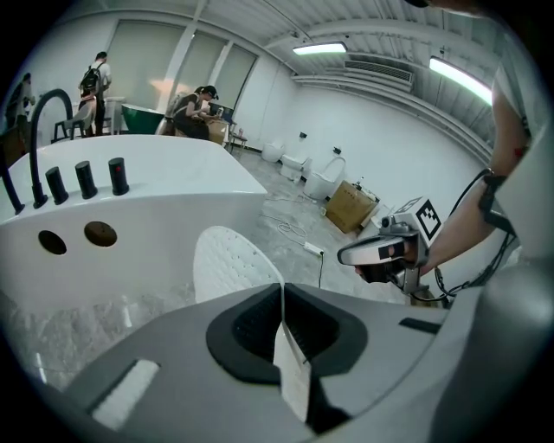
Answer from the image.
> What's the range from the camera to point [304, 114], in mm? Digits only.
2999
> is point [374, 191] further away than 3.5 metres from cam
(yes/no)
no
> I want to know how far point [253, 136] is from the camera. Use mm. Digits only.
3412
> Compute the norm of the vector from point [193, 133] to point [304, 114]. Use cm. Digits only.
295.4
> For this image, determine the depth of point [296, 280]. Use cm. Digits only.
94.3
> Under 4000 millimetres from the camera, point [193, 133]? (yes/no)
yes
